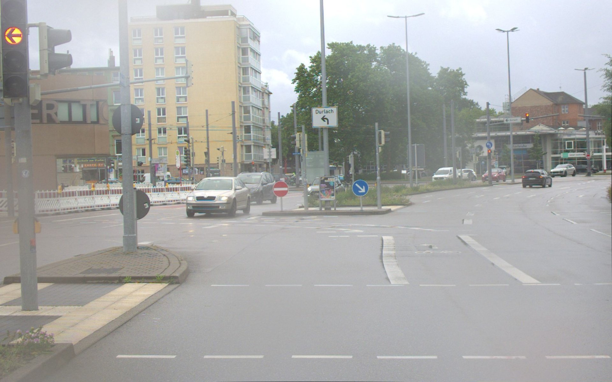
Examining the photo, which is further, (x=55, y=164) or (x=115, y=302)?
(x=55, y=164)

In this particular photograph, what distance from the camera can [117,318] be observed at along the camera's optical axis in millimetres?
11630

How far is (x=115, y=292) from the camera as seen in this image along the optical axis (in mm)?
14025

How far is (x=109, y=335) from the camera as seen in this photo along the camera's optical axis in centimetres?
1040

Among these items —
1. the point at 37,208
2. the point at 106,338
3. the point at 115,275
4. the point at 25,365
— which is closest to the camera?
the point at 25,365

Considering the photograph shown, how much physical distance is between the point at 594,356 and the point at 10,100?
4194cm

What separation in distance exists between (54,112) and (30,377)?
56465mm

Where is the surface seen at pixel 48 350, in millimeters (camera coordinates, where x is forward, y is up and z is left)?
(8613, -1280, 2013)

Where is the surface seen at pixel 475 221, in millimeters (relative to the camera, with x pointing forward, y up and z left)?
(32522, -1022, -5115)

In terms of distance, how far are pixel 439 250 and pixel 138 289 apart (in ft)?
27.9

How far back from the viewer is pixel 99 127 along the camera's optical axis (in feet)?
212

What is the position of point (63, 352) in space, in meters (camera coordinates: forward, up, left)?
(8.76, -1.32, 1.92)

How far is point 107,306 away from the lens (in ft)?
41.5

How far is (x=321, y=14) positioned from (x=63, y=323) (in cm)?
2998

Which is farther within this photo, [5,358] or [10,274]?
[10,274]

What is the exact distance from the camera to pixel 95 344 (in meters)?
9.79

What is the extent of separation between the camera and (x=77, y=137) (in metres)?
63.6

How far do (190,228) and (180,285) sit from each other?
15.6 m

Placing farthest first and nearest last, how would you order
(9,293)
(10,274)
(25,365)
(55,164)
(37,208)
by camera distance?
(55,164)
(37,208)
(10,274)
(9,293)
(25,365)

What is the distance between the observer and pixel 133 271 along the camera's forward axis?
16.0 m

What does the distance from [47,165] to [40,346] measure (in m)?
55.2

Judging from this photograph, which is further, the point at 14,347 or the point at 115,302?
the point at 115,302

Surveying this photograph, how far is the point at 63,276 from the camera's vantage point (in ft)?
50.1
